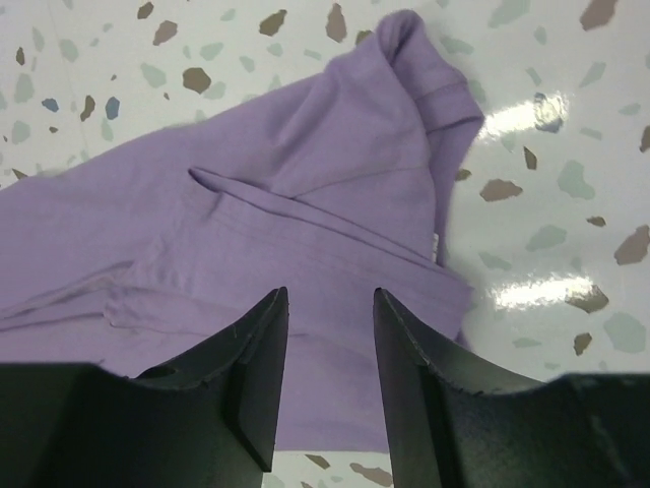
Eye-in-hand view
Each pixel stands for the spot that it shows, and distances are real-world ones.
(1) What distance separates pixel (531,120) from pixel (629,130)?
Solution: They're about 4.5 cm apart.
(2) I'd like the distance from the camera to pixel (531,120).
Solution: It's 20.7 cm away.
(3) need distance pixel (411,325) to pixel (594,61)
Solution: 18.2 cm
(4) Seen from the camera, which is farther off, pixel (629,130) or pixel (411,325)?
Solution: Pixel (629,130), I'd say.
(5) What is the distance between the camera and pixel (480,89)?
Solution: Roughly 21.2 cm.
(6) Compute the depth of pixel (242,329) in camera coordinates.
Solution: Looks like 10.1 cm.
